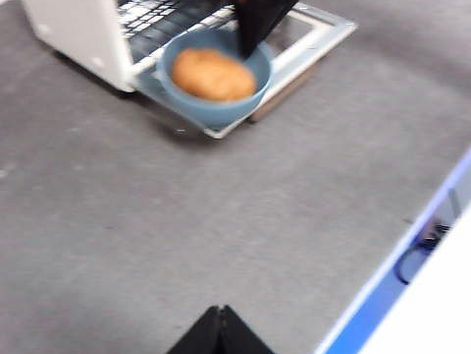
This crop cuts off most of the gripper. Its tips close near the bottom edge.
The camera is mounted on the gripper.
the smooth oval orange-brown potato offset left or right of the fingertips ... Left by 1.4 cm.
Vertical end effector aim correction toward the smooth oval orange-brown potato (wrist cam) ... Up.
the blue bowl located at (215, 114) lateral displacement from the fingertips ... Left by 0.6 cm.
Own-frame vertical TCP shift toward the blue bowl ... Up.
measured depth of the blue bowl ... 50.6 cm.
